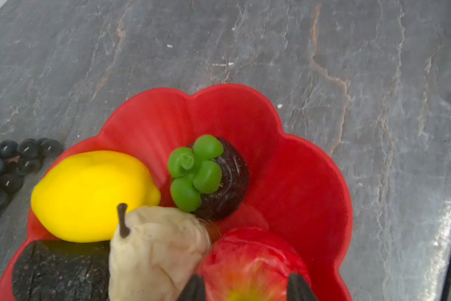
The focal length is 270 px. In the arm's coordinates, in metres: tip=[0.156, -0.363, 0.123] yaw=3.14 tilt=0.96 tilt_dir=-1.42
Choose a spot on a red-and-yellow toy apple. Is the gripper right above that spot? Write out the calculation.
Red-and-yellow toy apple: pixel (251, 254)
Where the gripper would land: (263, 281)
Offset right in the image: about -0.006 m
Offset up in the image: about 0.011 m
Image right, in the arm's axes = (cos(yaw), sin(yaw)) = (cos(3.14), sin(3.14)) = (-1.000, 0.002)
Image up, in the arm's axes = (-sin(yaw), cos(yaw)) = (-0.002, -1.000)
Move = offset right * image right + offset up * image up = -0.006 * (-1.000, 0.002) + 0.011 * (-0.002, -1.000) = (0.006, -0.011) m
New position = tip + move = (0.156, -0.363) + (0.006, -0.011) = (0.162, -0.374) m
Distance to move = sqrt(0.006^2 + (-0.011)^2) = 0.013 m
Lined up (within 0.02 m)? 0.013 < 0.02, so yes
